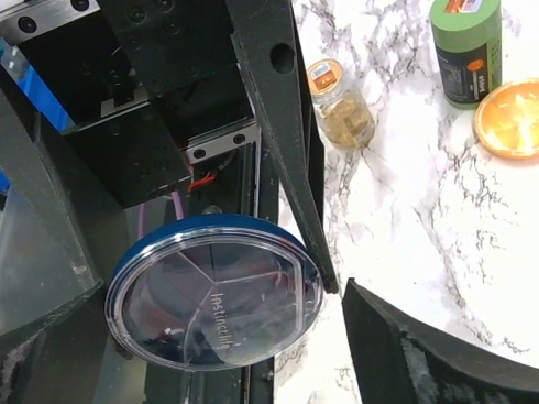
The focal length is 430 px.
If you push the green bottle @ (x=470, y=42) sideways from its left side, as seen from the camera, does it move away from the gripper or toward the gripper?
[a] away from the gripper
[b] toward the gripper
Answer: [a]
If a plan requires the green bottle @ (x=470, y=42) to be right of the gripper in the camera view, is that requirement met?
[a] no
[b] yes
Answer: [b]
Which side should I shove the orange dish @ (x=525, y=117) from, right or left, so it slides out of the frame across the closer side edge?
[a] right
[b] left
Answer: [b]
Suppose the orange dish @ (x=525, y=117) gets flicked horizontally so it crosses the whole picture before leaving. Does it go left or right?
[a] left
[b] right
Answer: [a]
